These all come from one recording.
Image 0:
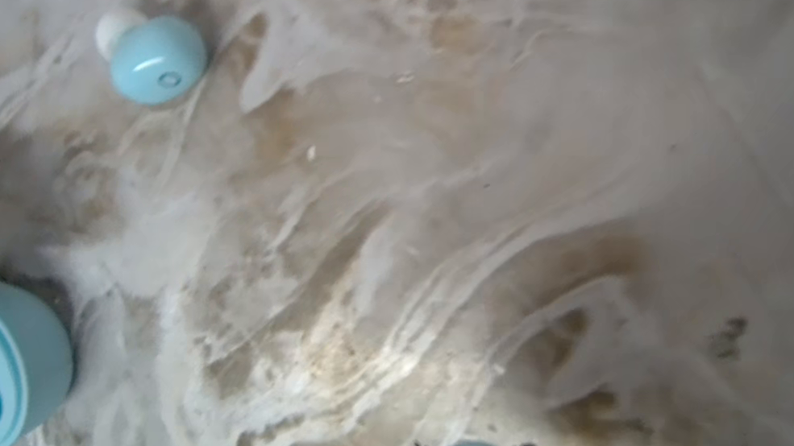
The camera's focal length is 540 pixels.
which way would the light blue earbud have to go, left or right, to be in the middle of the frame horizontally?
right
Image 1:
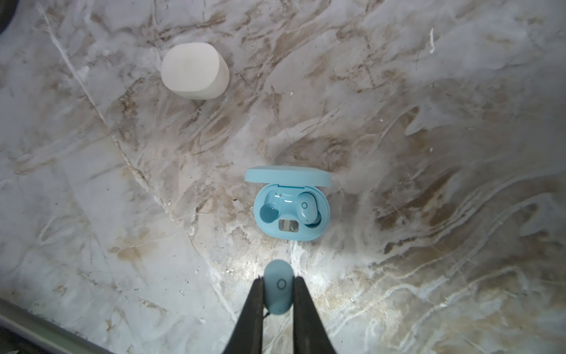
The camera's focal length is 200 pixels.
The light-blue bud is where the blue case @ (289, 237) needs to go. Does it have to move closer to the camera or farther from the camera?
closer
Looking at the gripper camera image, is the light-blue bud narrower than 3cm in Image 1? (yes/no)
yes
